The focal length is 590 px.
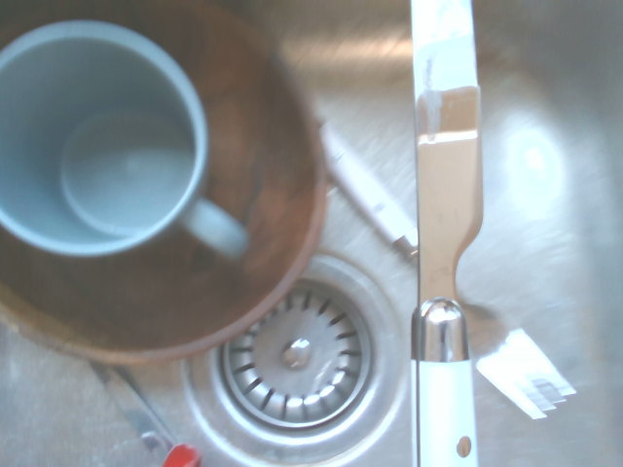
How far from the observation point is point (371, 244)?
32.4 centimetres

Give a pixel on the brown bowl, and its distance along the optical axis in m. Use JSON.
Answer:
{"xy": [264, 146], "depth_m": 0.316}

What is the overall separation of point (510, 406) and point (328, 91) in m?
0.197

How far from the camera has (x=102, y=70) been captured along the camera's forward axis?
26.8 centimetres

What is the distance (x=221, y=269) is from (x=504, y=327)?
0.156 metres

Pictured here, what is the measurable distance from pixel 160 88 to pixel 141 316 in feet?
0.371

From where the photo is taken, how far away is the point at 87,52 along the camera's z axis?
0.254 meters

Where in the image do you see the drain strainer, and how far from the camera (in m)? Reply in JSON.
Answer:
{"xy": [297, 355], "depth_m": 0.320}

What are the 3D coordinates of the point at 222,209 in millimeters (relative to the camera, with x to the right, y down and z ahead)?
(-49, -10, 319)

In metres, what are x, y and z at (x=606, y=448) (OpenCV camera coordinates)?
(0.156, 0.117, 0.316)

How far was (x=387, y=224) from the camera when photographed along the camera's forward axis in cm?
31.9

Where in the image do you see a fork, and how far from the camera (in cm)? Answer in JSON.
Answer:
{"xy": [526, 374], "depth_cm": 31.9}

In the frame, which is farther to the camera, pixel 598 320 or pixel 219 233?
pixel 598 320

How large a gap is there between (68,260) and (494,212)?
0.748 ft

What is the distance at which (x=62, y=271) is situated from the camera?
29.9 cm

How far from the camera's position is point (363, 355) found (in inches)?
12.60

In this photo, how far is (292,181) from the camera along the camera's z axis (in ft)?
1.008

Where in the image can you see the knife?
[447,410]

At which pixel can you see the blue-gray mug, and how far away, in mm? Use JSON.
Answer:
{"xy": [128, 186], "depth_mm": 303}

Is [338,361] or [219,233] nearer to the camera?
[219,233]

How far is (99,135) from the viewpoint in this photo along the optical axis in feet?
0.993
